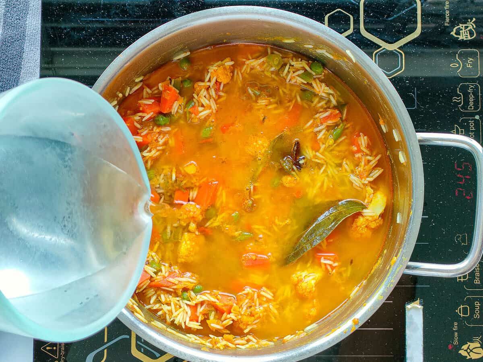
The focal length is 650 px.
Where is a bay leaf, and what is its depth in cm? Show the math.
Pixel: (324, 226)
Edge pixels: (285, 261), (357, 200)
Span in pixels = √((357 − 285)² + (261 − 200)²) = 94 px
Physical span ≈ 6.7 cm
Distance = focal length × physical span / span in pixels = 650 × 6.7 / 94 = 46.3 cm
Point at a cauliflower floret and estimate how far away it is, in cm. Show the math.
Pixel: (370, 216)
Edge pixels: (358, 235), (384, 194)
Span in pixels = √((384 − 358)² + (235 − 194)²) = 49 px
Physical span ≈ 3.5 cm
Distance = focal length × physical span / span in pixels = 650 × 3.5 / 49 = 46.4 cm
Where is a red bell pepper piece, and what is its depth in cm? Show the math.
Pixel: (255, 260)
Edge pixels: (241, 259), (269, 261)
Span in pixels = √((269 − 241)² + (261 − 259)²) = 28 px
Physical span ≈ 2.0 cm
Distance = focal length × physical span / span in pixels = 650 × 2.0 / 28 = 46.4 cm
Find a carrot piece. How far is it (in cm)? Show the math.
Pixel: (164, 280)
Edge pixels: (147, 286), (179, 274)
Span in pixels = √((179 − 147)² + (286 − 274)²) = 34 px
Physical span ≈ 2.4 cm
Distance = focal length × physical span / span in pixels = 650 × 2.4 / 34 = 45.9 cm
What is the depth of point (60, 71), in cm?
47.5
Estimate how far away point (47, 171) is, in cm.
38.6
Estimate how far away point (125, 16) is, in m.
0.473
